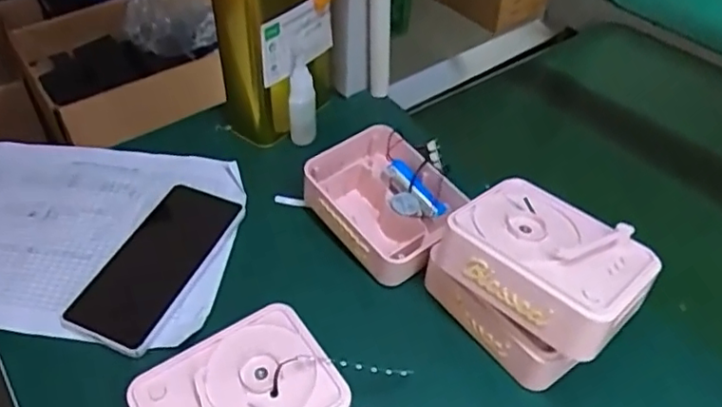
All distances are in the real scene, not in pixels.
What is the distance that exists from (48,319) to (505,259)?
0.35m

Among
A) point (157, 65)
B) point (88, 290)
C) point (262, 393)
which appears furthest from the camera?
point (157, 65)

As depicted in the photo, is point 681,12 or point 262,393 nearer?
point 262,393

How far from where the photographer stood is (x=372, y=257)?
493 mm

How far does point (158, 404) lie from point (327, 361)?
0.11m

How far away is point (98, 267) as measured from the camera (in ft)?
1.65

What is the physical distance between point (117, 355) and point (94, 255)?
0.329 feet

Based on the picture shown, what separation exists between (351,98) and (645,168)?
0.60 meters

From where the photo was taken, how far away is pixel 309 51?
0.60 metres

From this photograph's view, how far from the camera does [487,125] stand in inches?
35.56

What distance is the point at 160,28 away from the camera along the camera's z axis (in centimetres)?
137.1

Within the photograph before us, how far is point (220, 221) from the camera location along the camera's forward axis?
0.53 metres

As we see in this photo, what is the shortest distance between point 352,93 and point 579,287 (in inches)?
14.52

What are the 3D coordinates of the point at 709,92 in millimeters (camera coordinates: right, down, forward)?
(523, -167, 944)

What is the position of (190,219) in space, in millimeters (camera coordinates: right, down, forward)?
(-150, 14, 529)

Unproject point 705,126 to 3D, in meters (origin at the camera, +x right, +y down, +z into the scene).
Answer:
(0.527, -0.118, 0.963)

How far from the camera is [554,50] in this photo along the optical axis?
89.3cm

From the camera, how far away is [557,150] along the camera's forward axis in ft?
3.30

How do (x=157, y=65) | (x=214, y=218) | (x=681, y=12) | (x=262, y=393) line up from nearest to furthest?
(x=262, y=393) < (x=214, y=218) < (x=681, y=12) < (x=157, y=65)

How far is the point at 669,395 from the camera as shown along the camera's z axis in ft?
1.67

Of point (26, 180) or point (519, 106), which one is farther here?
point (519, 106)

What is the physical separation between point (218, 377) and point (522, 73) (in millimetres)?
642

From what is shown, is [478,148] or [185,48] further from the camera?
[185,48]
